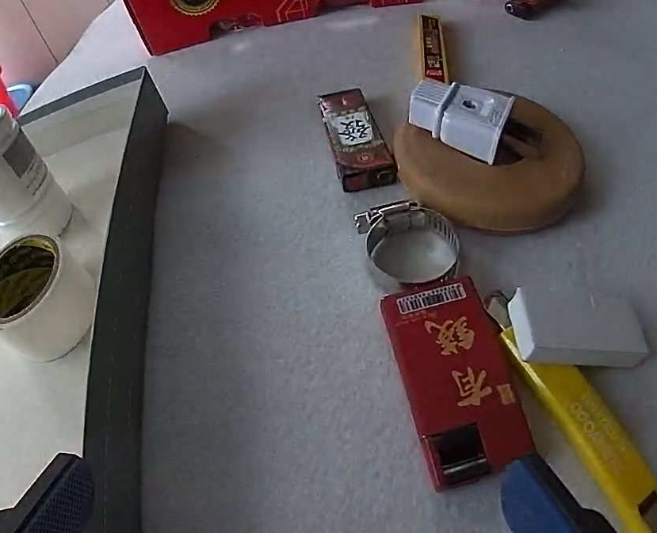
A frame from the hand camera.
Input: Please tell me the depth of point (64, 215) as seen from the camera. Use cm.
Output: 21.7 cm
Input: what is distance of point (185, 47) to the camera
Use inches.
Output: 12.6 in
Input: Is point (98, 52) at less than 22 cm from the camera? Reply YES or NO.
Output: NO
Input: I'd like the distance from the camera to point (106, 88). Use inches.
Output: 9.4 in
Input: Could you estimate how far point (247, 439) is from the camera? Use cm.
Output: 15.2 cm
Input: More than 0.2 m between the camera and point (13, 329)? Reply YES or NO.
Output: NO
